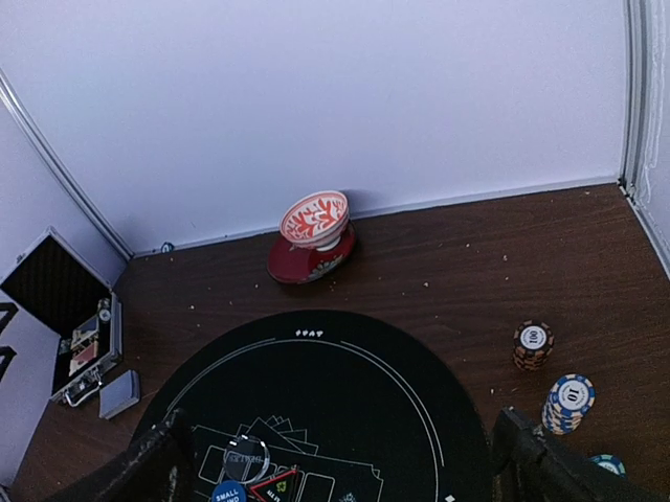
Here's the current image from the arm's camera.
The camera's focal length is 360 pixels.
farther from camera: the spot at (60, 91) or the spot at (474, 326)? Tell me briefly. I think the spot at (60, 91).
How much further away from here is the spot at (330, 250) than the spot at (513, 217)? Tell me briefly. About 76mm.
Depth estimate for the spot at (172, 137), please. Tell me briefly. Maybe 605mm.
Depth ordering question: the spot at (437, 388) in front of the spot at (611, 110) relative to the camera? yes
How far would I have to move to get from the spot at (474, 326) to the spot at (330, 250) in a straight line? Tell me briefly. Around 260mm.
